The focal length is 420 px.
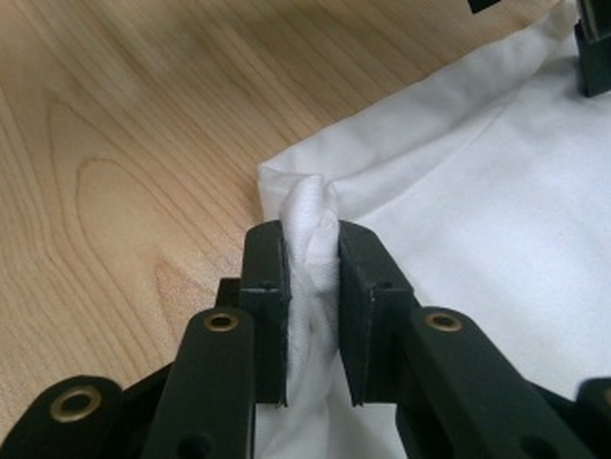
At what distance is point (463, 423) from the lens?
0.05 metres

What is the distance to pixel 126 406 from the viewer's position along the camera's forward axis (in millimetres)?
55

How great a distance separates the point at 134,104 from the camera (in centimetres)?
13.6

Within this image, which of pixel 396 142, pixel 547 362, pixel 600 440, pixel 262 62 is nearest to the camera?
pixel 600 440

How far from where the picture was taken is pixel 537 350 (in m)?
0.10

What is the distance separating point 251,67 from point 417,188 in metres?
0.08

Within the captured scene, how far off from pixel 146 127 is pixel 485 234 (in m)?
0.11

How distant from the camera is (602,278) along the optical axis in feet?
0.37

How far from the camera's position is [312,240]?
96mm

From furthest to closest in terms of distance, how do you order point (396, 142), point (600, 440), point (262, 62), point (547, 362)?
1. point (262, 62)
2. point (396, 142)
3. point (547, 362)
4. point (600, 440)

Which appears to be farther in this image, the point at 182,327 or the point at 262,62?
the point at 262,62

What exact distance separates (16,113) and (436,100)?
0.462ft

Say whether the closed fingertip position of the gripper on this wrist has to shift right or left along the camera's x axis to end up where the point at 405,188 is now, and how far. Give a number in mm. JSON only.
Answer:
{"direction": "right", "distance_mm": 29}

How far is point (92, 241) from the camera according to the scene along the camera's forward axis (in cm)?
11.2

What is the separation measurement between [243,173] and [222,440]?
0.09 meters

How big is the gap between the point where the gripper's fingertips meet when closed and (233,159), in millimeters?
41

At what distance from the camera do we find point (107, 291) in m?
0.11

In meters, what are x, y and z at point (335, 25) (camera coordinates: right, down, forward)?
(0.012, -0.082, 0.169)

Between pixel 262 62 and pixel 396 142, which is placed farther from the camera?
pixel 262 62

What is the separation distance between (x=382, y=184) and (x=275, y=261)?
0.158 feet

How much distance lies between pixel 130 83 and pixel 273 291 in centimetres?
10.6

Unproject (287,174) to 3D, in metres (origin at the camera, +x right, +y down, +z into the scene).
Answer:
(-0.005, -0.015, 0.117)

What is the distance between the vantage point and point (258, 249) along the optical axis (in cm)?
8.8

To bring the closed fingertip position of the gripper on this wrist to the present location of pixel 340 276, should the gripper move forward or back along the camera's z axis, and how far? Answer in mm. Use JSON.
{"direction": "back", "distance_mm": 22}

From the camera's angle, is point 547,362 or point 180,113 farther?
point 180,113

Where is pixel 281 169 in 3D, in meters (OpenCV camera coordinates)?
(-0.007, -0.018, 0.122)

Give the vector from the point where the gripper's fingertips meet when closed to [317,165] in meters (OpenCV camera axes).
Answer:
(0.004, -0.025, 0.007)
